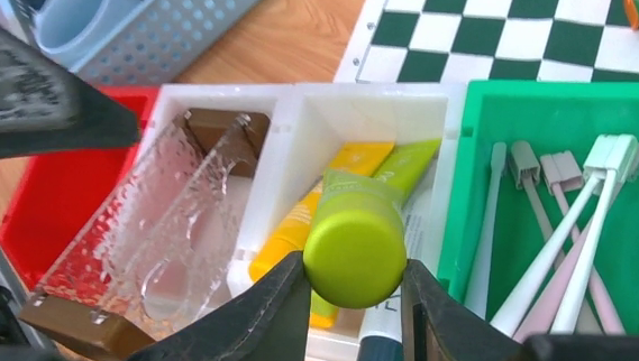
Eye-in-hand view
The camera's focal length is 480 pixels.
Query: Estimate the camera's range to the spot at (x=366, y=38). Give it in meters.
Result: around 0.432 meters
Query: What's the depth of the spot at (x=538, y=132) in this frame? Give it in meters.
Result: around 0.295 meters
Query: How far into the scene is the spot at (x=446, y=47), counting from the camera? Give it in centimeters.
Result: around 39.3 centimeters
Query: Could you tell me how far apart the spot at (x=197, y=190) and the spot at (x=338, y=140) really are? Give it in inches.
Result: around 4.4 inches
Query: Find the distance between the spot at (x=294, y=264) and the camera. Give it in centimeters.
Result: around 13.1 centimeters
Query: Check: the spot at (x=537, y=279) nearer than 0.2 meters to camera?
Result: no
